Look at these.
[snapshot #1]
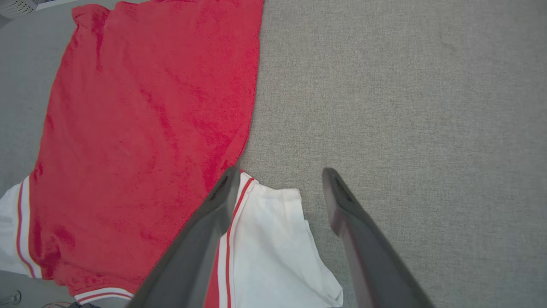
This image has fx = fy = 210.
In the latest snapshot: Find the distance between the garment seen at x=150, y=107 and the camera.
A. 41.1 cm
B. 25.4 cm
B.
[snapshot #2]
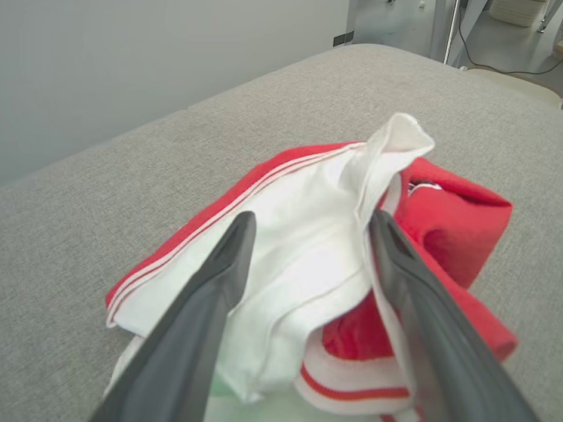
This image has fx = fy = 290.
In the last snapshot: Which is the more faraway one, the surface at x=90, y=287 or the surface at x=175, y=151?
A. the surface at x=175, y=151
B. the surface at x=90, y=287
A.
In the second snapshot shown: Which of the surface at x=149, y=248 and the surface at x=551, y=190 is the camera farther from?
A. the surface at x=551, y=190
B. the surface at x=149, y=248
A.
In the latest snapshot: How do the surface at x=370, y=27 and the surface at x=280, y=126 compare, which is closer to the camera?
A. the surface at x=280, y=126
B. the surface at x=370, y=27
A.
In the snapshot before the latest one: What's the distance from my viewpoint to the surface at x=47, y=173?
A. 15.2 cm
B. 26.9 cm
B.
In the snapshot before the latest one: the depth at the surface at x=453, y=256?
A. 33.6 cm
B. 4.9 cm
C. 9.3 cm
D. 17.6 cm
D.
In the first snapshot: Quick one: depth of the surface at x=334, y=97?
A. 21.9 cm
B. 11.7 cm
A.
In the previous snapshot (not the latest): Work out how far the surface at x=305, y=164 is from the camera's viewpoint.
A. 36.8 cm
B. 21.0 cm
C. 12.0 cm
B.
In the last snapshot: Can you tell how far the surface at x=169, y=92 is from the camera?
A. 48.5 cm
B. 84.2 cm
A.
